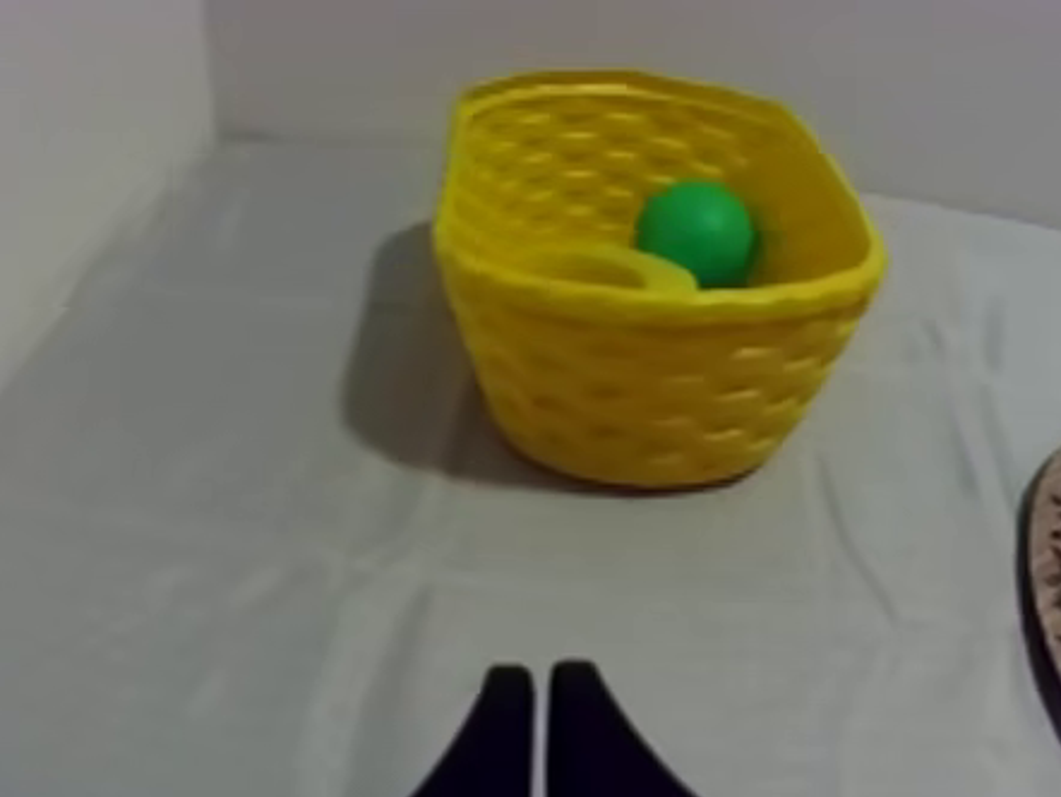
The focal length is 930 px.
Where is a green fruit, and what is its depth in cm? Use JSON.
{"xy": [694, 224], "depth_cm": 49.2}
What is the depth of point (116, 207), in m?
0.603
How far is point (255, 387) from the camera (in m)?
0.477
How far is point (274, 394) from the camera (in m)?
0.471
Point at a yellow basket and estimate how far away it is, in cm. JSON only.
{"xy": [649, 387], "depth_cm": 35.8}
